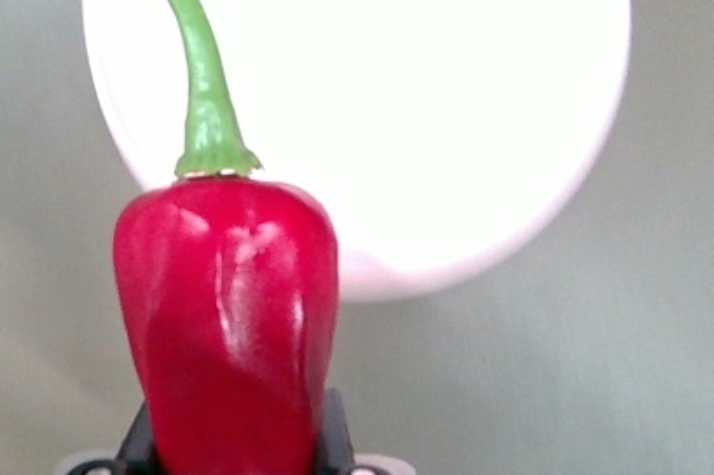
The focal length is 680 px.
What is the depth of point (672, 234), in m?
0.28
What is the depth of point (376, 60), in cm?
26.0
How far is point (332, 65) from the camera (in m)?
0.26
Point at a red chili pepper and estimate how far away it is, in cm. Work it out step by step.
Location: (224, 257)
Edges: (117, 282), (337, 282)
Span in pixels = 337 - 117 = 220 px
True span ~ 3.9 cm
Distance = focal length * true span / span in pixels = 680 * 3.9 / 220 = 12.1 cm
